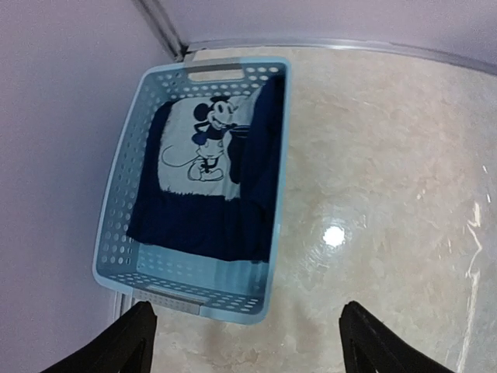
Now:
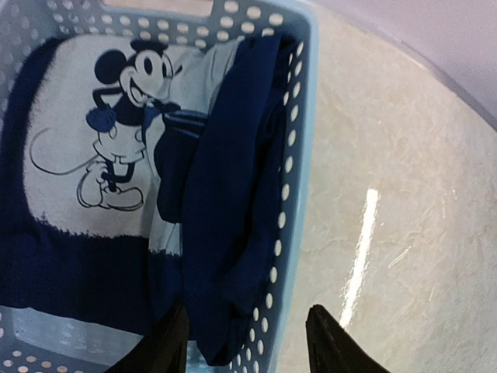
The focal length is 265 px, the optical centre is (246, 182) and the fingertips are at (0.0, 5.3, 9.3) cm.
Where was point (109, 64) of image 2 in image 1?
[200, 111]
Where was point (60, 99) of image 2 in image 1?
[176, 130]
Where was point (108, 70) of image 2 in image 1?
[200, 114]
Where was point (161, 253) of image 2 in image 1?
[232, 199]
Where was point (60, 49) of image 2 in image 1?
[173, 106]
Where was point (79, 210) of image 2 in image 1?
[188, 182]
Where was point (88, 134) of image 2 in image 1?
[193, 146]
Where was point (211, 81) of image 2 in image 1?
[251, 110]
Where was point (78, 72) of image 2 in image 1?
[185, 117]
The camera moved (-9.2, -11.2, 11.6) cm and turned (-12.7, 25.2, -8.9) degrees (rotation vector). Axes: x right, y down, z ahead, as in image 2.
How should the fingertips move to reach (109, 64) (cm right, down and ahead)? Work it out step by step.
Match in image 1: (200, 111)
Lens distortion: too large to triangulate
Depth: about 16.2 cm
Right of the camera: about -10.0 cm
Down from the camera: about -8.6 cm
From the fingertips = (right, down, depth) - fingertips = (-10.0, -8.6, 16.2) - (0.0, 5.3, 9.3) = (-10.0, -13.9, 6.9) cm
Between the fingers? no
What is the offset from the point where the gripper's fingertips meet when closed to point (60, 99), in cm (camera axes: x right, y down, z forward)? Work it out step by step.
Match in image 1: (176, 130)
Lens distortion: too large to triangulate
Depth: about 15.2 cm
Right of the camera: about -13.5 cm
Down from the camera: about -6.0 cm
From the fingertips = (right, down, depth) - fingertips = (-13.5, -6.0, 15.2) - (0.0, 5.3, 9.3) = (-13.5, -11.3, 5.9) cm
Between the fingers? no
